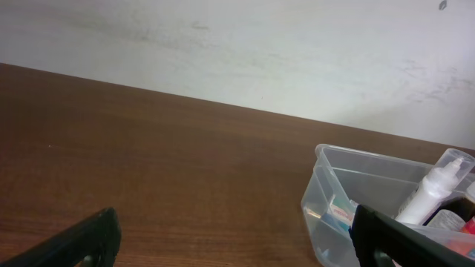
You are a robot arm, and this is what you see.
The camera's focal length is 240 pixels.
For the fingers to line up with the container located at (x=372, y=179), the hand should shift 19.7 centimeters to the right.
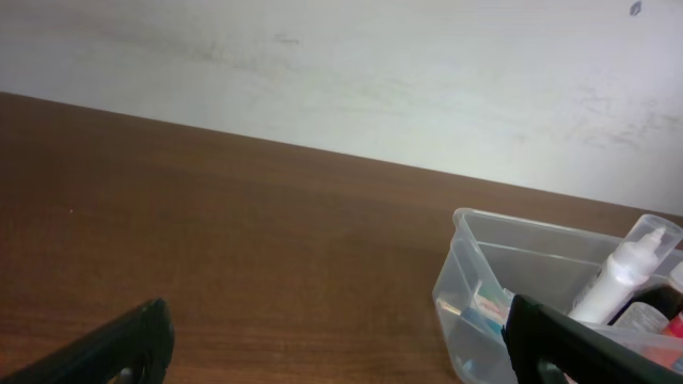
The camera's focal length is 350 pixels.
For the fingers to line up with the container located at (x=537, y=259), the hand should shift 20.0 centimeters to the right.
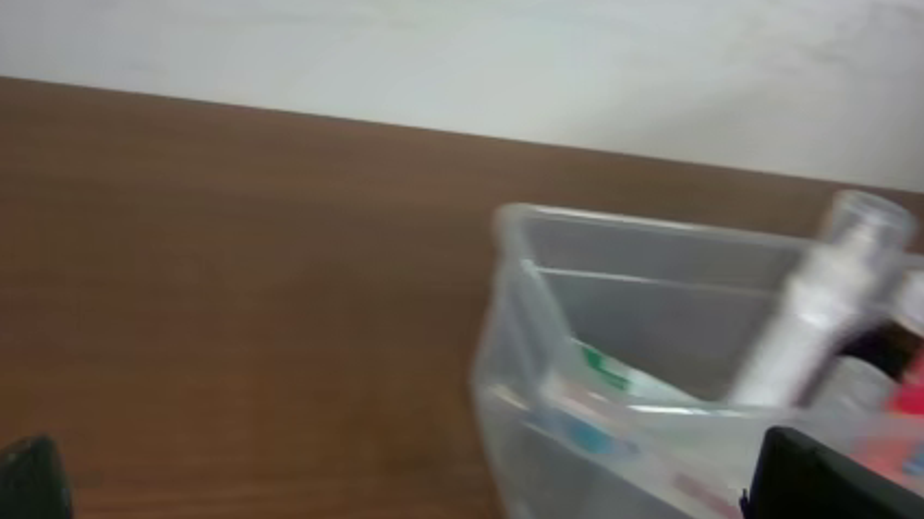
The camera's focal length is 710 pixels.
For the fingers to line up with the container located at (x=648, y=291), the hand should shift 12.1 centimeters to the right.
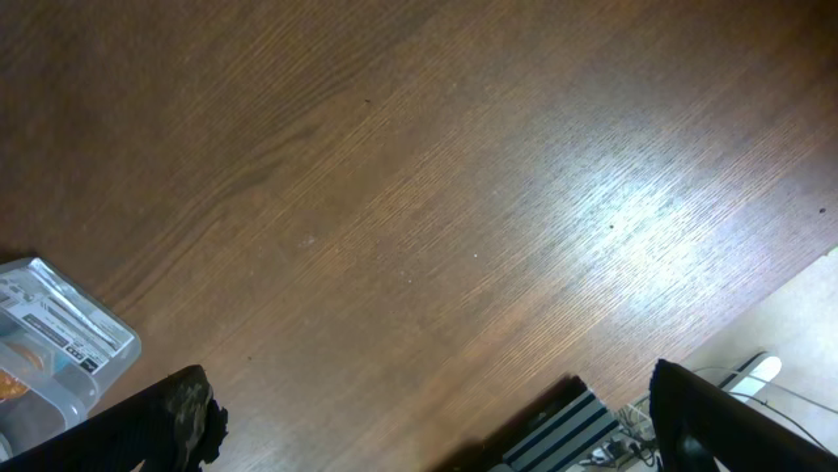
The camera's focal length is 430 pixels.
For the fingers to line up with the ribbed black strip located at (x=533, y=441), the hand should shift 10.9 centimeters to the right.
